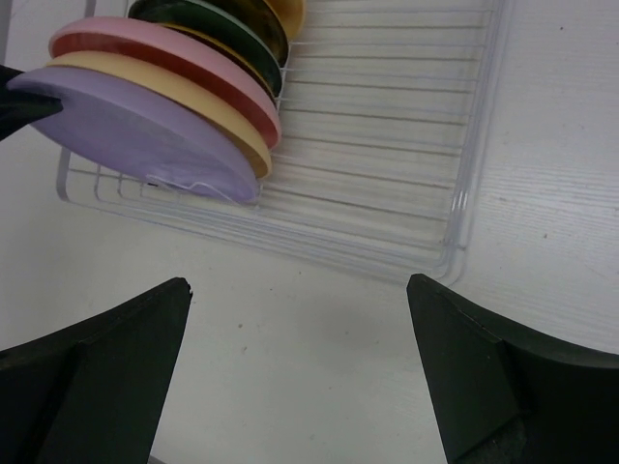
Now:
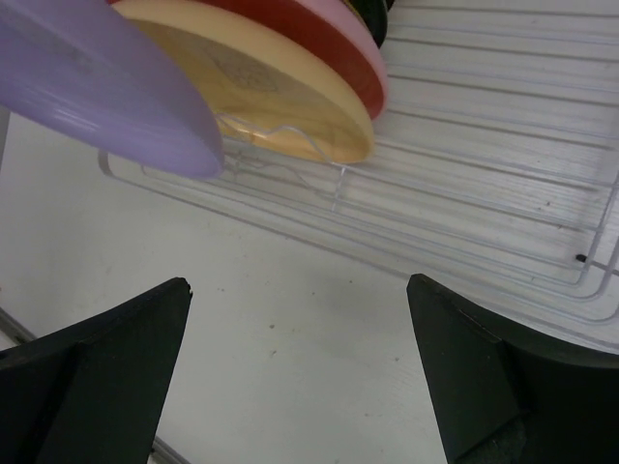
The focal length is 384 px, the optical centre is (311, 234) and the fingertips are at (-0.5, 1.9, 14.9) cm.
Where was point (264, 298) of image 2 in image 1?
[229, 301]
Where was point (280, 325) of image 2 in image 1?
[246, 324]
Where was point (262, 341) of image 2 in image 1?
[232, 340]
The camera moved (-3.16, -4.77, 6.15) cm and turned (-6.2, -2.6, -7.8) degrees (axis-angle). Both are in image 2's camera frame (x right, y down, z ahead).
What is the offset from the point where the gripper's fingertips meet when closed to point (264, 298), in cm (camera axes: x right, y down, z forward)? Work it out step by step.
In image 1: (229, 301)
Lens distortion: small
Without the rotation = (229, 301) rotated by (6.2, 2.6, 7.8) degrees = (242, 248)
Shift in y = 248 - 298 = -50 px
Pixels from centre = 248 - 234 = 14 px
Depth = (focal length * move down - pixels from centre * move ahead) / shift = (384 * (-4.77) - 14 * 6.15) / (-50) = (-1831.68 - 86.1) / (-50) = -1917.78 / (-50) = 38.4 cm
Right of the camera = (x - centre x) * depth / focal length = (264 - 311) * 38.4 / 384 = -4.7 cm
Down from the camera = (y - centre y) * depth / focal length = (298 - 234) * 38.4 / 384 = 6.4 cm
Offset = (right, down, depth) - fingertips = (-4.7, 6.4, 38.4) - (-0.5, 1.9, 14.9) = (-4.2, 4.5, 23.5) cm
Between the fingers? no
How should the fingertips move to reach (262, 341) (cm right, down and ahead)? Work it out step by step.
In image 1: (232, 340)
Lens distortion: small
Without the rotation = (232, 340) rotated by (6.2, 2.6, 7.8) degrees = (241, 286)
Shift in y = 286 - 341 = -55 px
Pixels from centre = 286 - 234 = 52 px
Depth = (focal length * move down - pixels from centre * move ahead) / shift = (384 * (-4.77) - 52 * 6.15) / (-55) = (-1831.68 - 319.8) / (-55) = -2151.48 / (-55) = 39.1 cm
Right of the camera = (x - centre x) * depth / focal length = (262 - 311) * 39.1 / 384 = -5.0 cm
Down from the camera = (y - centre y) * depth / focal length = (341 - 234) * 39.1 / 384 = 10.9 cm
Offset = (right, down, depth) - fingertips = (-5.0, 10.9, 39.1) - (-0.5, 1.9, 14.9) = (-4.5, 9.0, 24.2) cm
Between the fingers? no
